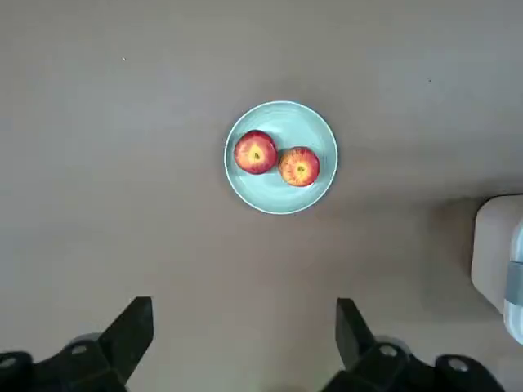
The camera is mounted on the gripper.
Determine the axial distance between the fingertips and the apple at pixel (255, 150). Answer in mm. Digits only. 368
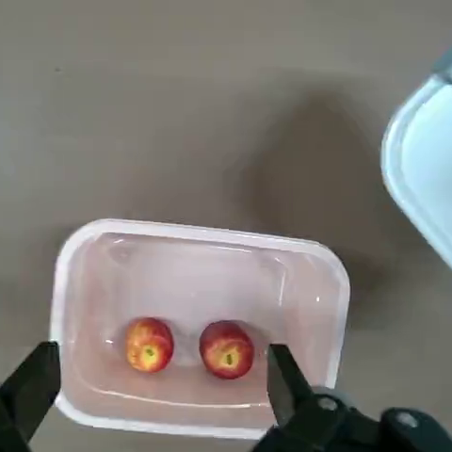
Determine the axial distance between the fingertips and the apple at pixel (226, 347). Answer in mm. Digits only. 315
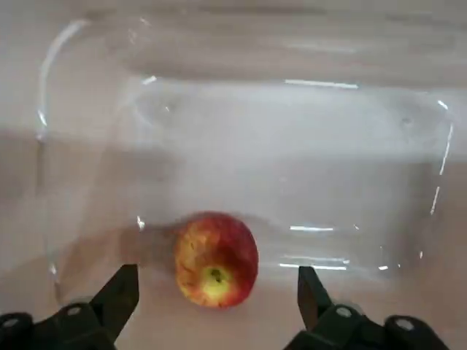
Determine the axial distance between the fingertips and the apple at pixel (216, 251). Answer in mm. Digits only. 48
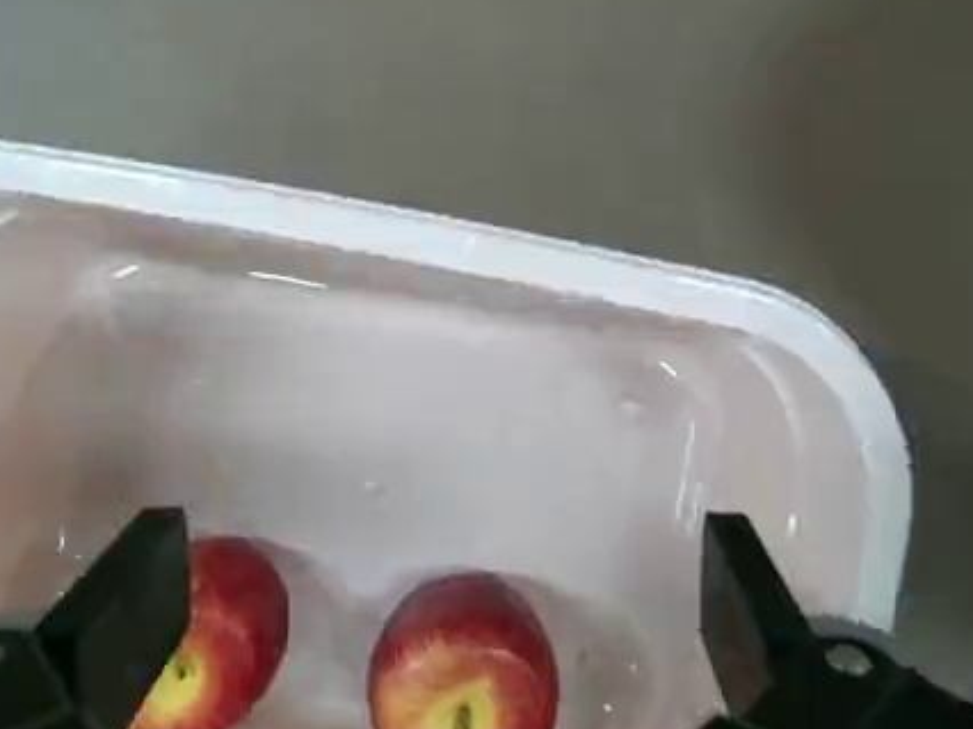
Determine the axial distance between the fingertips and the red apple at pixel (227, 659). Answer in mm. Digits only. 156
